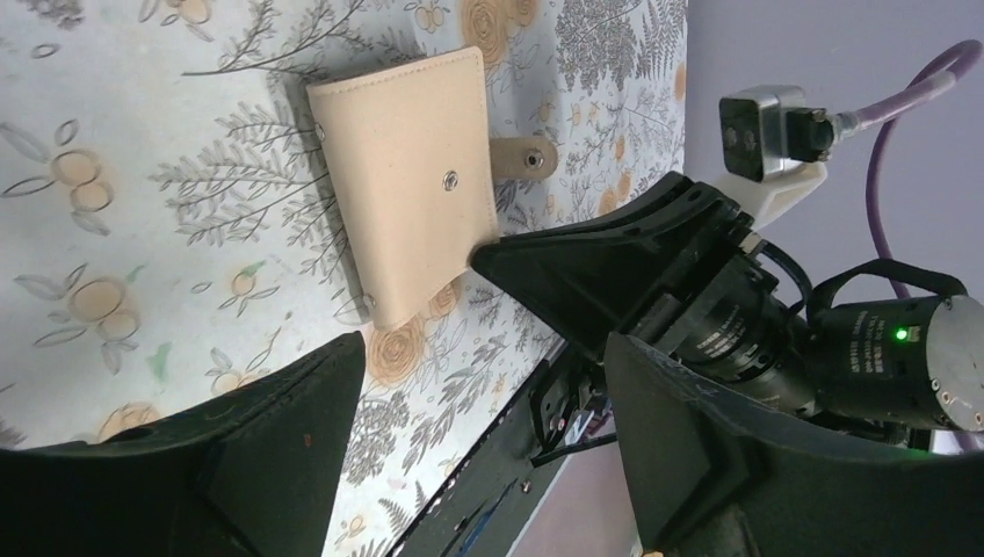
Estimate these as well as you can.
Query: Tell me whether the tan wallet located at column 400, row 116 is left or right of the end effector.
Result: left
Query: Robot, how far forward along the tool axis is the tan wallet from your fingertips (millimeters)? Just the number.
Result: 90
